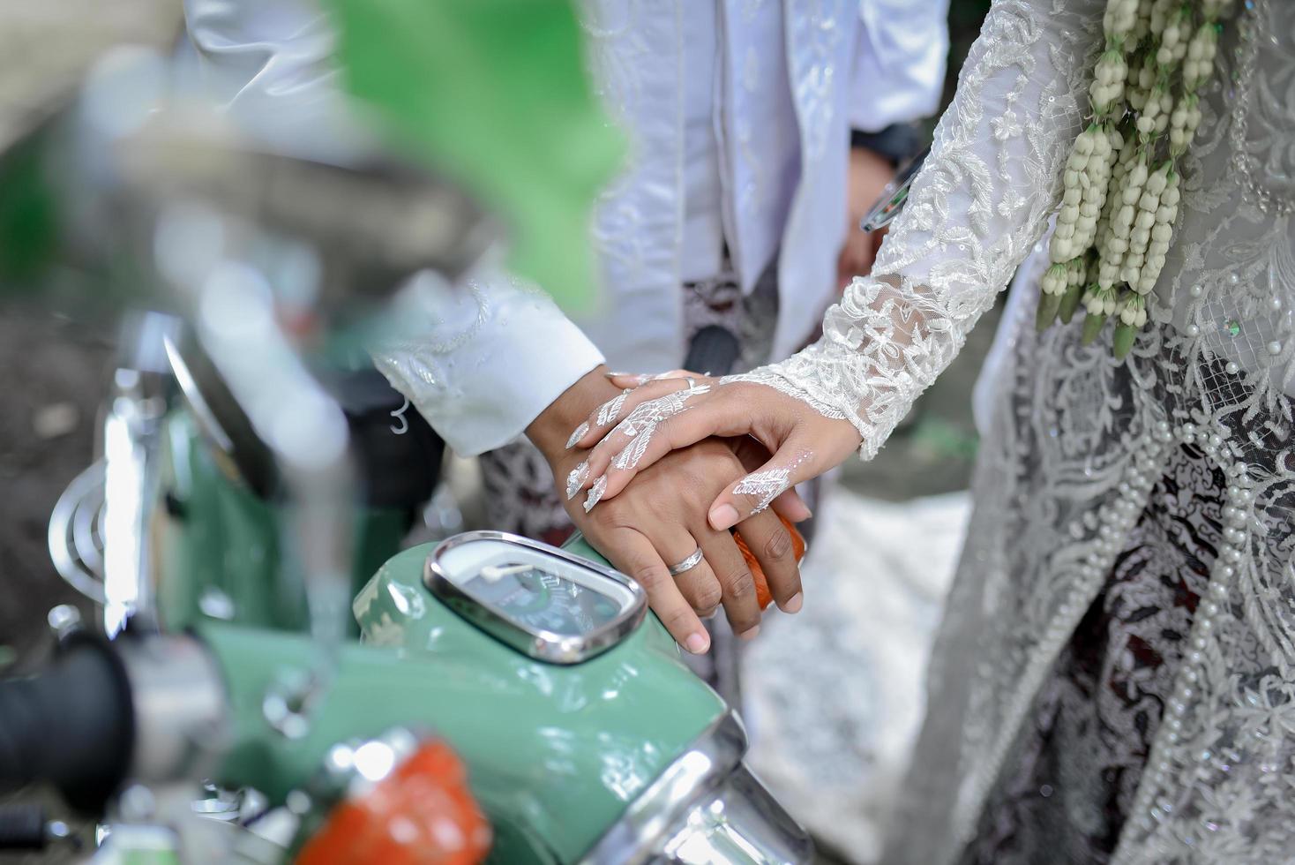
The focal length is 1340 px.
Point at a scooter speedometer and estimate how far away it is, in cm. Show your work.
Location: (535, 596)
Edge pixels: (426, 562), (636, 624)
Apparent size = √((636 - 426)² + (624 - 562)²) = 219 px
True size ≈ 12.0 cm
Distance = focal length · true size / apparent size = 1340 · 12.0 / 219 = 73.4 cm
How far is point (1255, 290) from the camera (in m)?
0.94
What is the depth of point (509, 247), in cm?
50.7
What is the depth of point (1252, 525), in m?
0.99
